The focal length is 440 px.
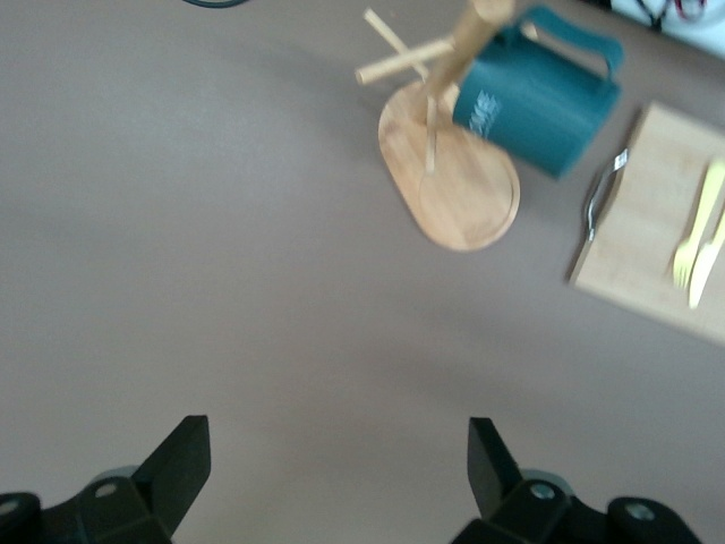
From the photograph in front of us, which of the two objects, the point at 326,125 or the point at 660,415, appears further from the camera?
the point at 660,415

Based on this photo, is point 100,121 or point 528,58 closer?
point 528,58

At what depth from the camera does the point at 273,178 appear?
1.789 feet

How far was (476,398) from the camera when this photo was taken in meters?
0.594

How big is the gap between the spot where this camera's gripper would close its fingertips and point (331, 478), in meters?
0.487

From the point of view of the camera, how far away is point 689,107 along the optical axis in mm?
554

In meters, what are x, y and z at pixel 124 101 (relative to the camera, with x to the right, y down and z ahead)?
(-0.292, -0.212, 0.526)

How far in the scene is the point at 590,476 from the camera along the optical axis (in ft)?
2.024

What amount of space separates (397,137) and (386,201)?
78mm

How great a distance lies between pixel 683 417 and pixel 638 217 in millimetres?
297

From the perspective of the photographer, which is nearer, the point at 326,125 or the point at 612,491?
the point at 326,125

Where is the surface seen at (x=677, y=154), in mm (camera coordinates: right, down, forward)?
(391, -153, 545)

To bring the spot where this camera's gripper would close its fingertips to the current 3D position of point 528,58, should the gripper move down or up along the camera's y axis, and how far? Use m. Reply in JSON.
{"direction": "up", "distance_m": 0.215}

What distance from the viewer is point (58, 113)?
0.524 m

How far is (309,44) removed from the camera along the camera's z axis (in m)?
0.527

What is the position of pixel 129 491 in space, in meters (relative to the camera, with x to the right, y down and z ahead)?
(-0.056, 0.051, 0.104)

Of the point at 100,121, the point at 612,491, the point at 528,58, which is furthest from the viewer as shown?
the point at 612,491

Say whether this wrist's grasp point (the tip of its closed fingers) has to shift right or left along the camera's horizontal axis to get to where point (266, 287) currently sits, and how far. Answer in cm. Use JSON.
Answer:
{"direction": "left", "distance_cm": 11.7}

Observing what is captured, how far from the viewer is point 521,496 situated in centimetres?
10.4

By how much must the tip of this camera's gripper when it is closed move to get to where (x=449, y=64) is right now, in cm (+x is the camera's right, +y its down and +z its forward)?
(7.4, -22.6, 17.2)

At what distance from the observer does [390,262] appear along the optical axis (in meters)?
0.565

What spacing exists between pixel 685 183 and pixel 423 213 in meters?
0.335

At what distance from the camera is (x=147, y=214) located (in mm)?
544

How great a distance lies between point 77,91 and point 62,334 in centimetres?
30.3

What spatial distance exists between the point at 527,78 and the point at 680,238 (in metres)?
0.398

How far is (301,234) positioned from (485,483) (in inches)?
17.98

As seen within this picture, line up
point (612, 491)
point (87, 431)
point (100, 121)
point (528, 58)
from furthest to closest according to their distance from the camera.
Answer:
point (612, 491), point (87, 431), point (100, 121), point (528, 58)
